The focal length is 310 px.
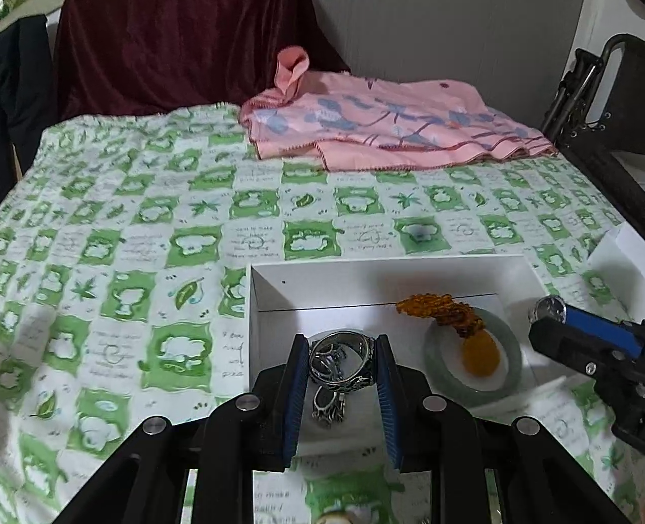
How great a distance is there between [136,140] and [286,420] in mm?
427

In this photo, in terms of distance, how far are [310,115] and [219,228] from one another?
225mm

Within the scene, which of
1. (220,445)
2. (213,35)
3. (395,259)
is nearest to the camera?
(220,445)

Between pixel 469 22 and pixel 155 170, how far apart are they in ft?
2.410

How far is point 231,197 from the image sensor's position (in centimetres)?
27.7

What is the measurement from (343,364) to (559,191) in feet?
1.395

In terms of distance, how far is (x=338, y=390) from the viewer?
154mm

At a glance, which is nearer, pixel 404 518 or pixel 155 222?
pixel 404 518

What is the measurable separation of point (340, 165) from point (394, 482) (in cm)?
28.3

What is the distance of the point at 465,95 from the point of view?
0.578 metres

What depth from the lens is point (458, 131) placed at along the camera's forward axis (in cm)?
37.6

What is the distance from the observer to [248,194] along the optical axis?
0.282 m

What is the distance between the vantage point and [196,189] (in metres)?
0.284

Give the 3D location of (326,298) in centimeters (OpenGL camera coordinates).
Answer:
(0.3, -2.3, -19.3)

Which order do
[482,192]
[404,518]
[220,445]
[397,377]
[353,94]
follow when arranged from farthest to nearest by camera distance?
[353,94] → [482,192] → [404,518] → [397,377] → [220,445]

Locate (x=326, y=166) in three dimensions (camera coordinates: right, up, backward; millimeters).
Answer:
(4, 99, -313)

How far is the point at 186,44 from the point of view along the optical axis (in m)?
0.366

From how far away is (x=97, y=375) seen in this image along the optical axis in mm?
150

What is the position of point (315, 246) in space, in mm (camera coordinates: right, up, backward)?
(-6, 12, -242)

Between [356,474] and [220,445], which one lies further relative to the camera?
[356,474]

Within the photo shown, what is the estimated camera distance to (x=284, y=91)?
0.417 m

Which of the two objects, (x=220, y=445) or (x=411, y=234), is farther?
(x=411, y=234)

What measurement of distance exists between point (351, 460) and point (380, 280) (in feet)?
0.348
